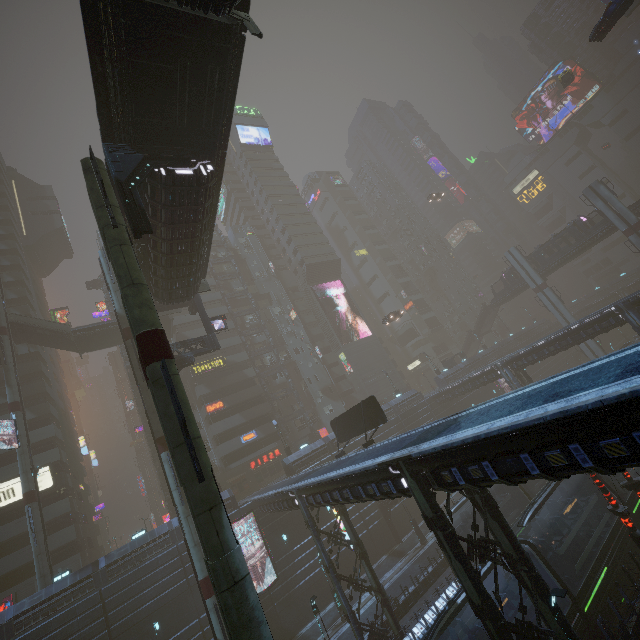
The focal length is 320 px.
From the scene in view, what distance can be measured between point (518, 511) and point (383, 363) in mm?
39227

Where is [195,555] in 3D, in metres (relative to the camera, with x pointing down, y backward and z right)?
(14.57, -19.80, -7.70)

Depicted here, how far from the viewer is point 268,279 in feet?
214

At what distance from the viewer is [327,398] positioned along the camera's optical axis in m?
56.9

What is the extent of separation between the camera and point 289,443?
48.2m

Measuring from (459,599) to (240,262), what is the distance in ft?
202

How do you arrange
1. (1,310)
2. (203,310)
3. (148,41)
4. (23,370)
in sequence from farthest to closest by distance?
(23,370) > (1,310) > (203,310) > (148,41)

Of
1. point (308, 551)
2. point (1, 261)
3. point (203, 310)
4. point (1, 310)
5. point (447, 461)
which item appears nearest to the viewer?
point (447, 461)

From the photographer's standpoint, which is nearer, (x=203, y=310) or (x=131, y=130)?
(x=131, y=130)

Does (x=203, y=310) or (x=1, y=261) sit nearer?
(x=203, y=310)

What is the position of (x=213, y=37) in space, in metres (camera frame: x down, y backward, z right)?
(-11.19, -12.67, -4.22)

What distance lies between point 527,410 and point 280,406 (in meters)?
47.4

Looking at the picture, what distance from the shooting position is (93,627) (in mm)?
25047

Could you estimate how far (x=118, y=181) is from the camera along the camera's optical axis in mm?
13109

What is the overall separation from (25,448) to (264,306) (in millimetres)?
40029

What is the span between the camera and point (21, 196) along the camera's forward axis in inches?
2255

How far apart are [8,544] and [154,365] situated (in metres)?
43.9

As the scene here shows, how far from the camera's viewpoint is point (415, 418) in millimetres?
46562

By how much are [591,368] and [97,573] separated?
3759 centimetres

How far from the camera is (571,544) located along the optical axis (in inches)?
765

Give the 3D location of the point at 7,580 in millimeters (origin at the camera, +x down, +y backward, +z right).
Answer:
(26813, -32938, -32166)

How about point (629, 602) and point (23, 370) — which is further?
point (23, 370)

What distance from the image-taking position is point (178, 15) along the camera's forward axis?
11633 mm
